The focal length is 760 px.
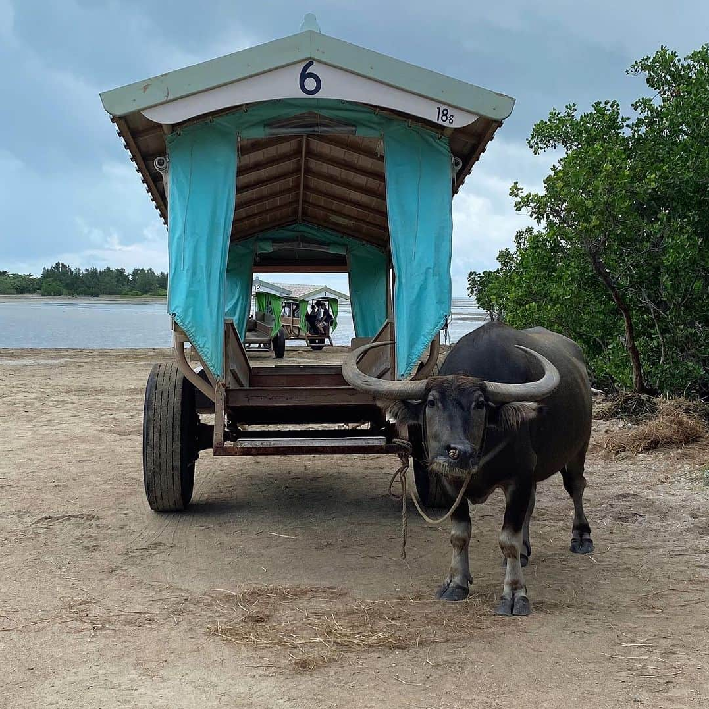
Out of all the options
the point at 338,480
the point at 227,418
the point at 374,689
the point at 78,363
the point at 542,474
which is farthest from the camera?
the point at 78,363

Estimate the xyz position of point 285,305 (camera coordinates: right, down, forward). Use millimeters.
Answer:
(-2205, -1575, 24314)

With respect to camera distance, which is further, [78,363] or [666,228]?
[78,363]

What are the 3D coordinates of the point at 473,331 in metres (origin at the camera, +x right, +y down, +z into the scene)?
(0.69, -0.13, 4.41)

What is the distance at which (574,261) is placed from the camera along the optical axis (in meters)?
9.01

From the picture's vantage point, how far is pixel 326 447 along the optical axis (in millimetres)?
5015

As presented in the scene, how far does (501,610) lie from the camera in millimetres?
3767

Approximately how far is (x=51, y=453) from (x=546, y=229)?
19.9 ft

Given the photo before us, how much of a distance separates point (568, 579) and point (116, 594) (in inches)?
97.7

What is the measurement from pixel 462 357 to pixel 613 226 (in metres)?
4.48

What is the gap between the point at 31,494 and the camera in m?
6.06

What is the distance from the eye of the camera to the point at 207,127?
497cm

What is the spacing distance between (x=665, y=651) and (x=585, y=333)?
7.05 meters

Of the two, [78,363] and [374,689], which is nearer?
[374,689]

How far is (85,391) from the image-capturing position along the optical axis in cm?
1281

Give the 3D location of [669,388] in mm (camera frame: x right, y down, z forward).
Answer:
(3595, 384, 8709)

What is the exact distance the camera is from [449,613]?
3.77 meters

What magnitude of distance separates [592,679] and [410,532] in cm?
234

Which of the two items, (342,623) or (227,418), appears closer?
(342,623)

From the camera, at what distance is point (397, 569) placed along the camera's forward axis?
4.48m

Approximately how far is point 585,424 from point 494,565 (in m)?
1.05

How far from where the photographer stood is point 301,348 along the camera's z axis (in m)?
25.4

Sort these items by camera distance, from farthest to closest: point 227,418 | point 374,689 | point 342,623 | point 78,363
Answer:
point 78,363
point 227,418
point 342,623
point 374,689
